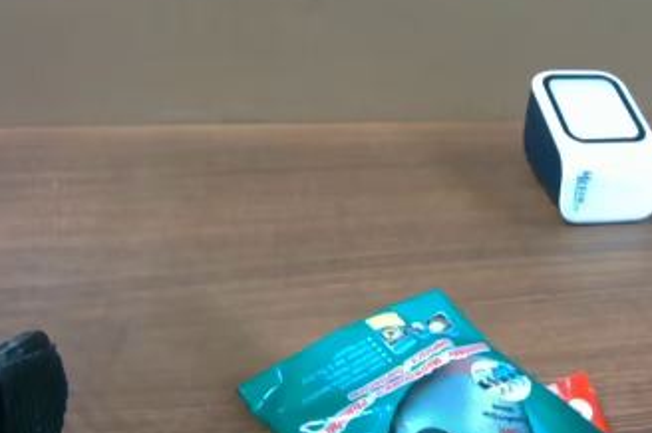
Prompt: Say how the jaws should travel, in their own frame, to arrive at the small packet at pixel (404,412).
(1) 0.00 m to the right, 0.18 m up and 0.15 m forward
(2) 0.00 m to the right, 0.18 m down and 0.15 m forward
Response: 2

